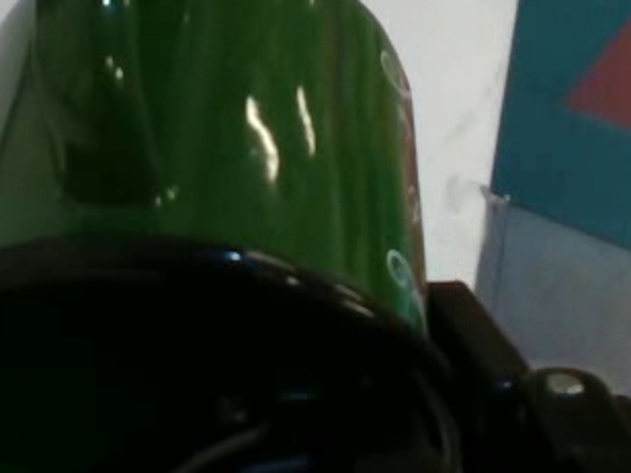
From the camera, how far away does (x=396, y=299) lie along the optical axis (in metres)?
0.153

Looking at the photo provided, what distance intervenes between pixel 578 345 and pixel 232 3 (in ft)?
4.129

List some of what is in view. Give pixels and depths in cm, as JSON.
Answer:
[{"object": "green mug", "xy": [183, 201], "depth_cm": 14.0}]

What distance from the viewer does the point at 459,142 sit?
0.475 m

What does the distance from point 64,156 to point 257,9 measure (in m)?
0.044

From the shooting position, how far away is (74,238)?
13.3 centimetres

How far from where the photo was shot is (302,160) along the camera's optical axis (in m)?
0.153

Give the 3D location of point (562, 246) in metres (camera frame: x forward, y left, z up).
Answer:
(1.431, -0.274, -0.010)

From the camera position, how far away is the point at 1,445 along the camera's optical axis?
0.187 m

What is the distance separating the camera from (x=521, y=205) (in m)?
1.374

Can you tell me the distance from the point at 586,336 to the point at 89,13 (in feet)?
4.282

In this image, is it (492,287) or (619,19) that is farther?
(492,287)

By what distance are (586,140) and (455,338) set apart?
1087 millimetres

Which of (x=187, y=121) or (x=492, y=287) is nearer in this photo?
(x=187, y=121)

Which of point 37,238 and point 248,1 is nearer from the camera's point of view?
point 37,238

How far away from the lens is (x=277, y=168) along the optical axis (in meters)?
0.149

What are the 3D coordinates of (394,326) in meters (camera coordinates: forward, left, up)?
(0.149, -0.009, -0.011)

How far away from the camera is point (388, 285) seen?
0.502ft
